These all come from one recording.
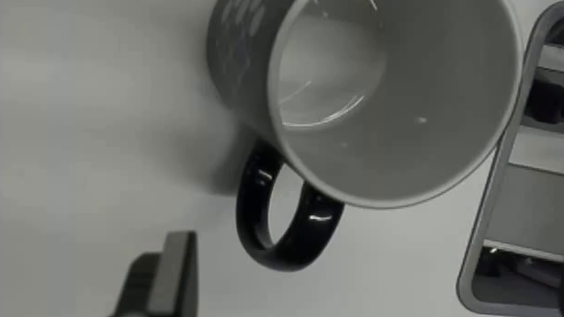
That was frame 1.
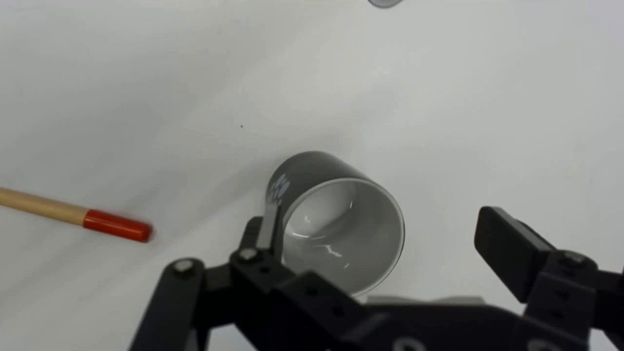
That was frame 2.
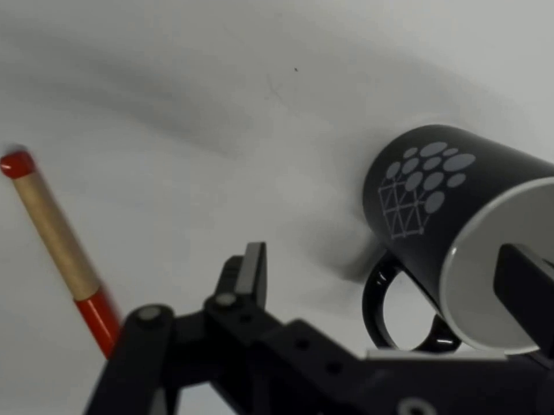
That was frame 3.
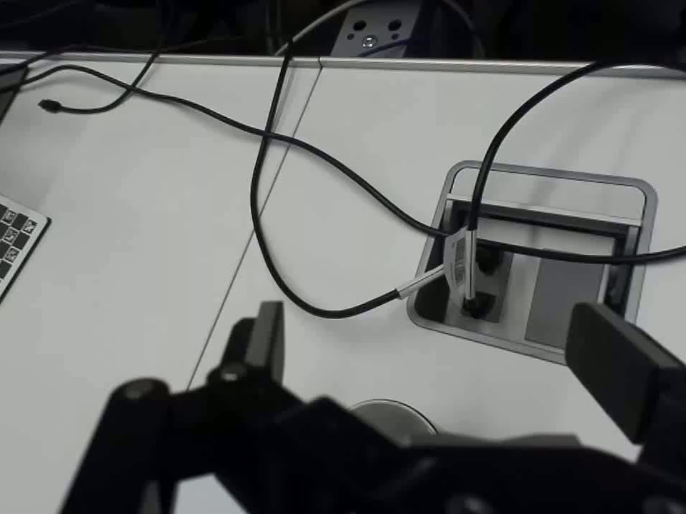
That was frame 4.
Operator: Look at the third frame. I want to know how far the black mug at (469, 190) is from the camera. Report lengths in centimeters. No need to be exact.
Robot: Approx. 16 cm.
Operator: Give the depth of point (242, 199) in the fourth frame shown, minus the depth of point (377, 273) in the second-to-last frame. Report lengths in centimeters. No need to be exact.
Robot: 29 cm.
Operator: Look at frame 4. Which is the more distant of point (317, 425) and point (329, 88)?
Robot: Point (329, 88).
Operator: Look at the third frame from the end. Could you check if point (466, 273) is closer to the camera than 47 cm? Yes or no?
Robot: Yes.
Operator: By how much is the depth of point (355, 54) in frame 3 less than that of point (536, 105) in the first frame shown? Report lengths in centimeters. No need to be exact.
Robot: 11 cm.
